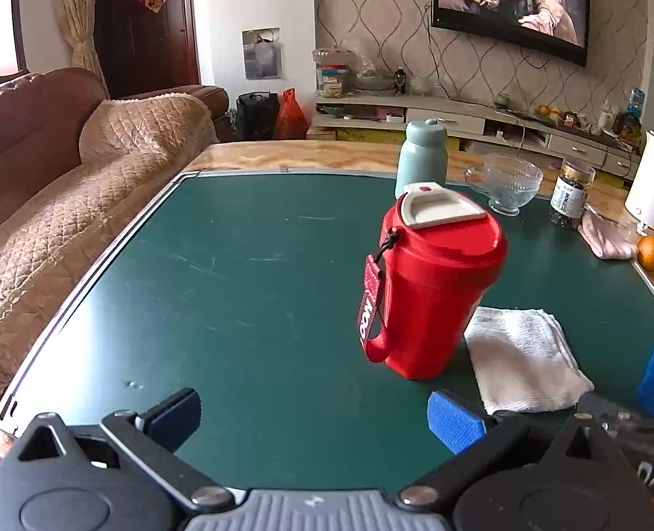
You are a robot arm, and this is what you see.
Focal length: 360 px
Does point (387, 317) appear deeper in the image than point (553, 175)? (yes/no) no
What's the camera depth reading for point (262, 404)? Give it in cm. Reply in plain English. Point (262, 404) lies at roughly 30.3 centimeters from the camera.
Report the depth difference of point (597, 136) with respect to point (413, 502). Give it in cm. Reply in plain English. The offset in depth of point (597, 136) relative to point (413, 502) is 206.2 centimeters.
